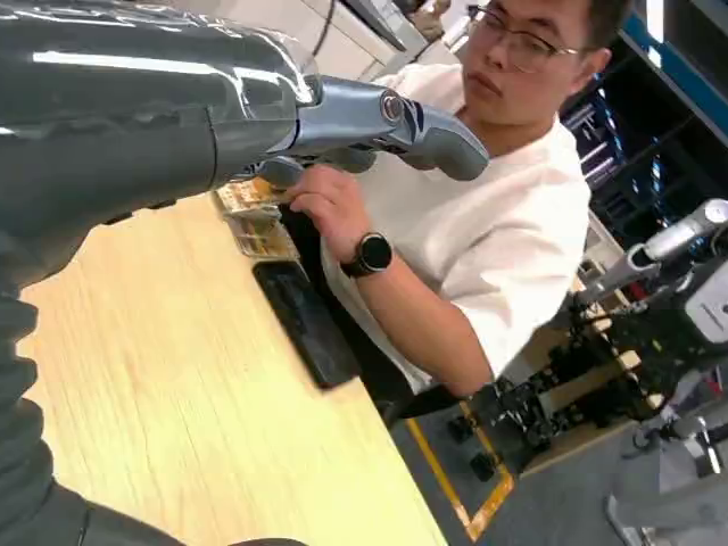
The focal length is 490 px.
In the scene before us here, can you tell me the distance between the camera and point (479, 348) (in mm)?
560

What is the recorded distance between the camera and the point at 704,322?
151.9cm

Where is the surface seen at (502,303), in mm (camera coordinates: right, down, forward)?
(160, 35, 565)

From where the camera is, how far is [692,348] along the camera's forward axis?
5.222 feet

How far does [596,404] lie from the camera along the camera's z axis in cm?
181.0

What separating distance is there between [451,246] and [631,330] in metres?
1.378

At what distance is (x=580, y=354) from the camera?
1.835 m

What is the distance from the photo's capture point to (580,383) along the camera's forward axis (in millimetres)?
1838

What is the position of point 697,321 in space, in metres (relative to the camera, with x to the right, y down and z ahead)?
(1.061, 0.154, 1.528)

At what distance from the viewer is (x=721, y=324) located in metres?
1.499

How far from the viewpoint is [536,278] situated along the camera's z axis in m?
0.581

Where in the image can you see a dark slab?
(306, 323)
